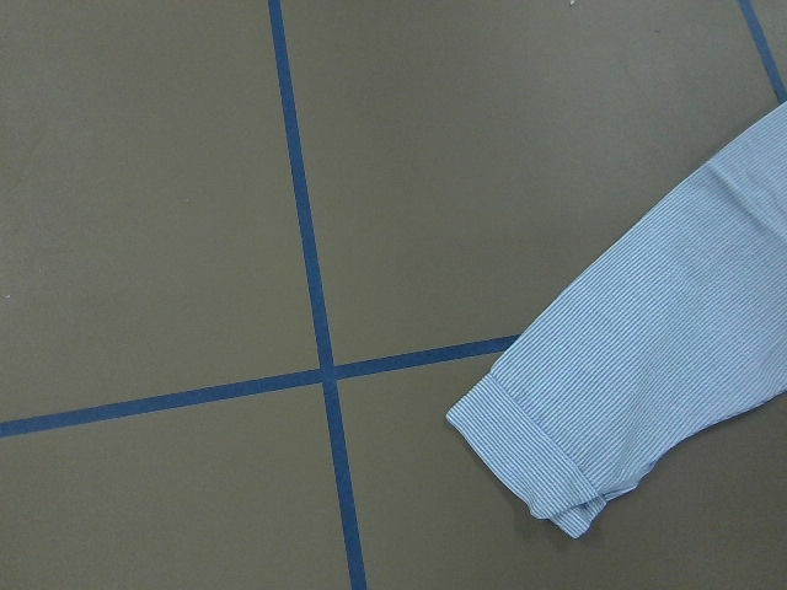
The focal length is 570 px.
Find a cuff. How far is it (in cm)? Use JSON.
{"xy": [520, 454], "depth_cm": 38.7}
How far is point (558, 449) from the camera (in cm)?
38.6
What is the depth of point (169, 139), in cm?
44.2
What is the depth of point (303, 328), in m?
0.407
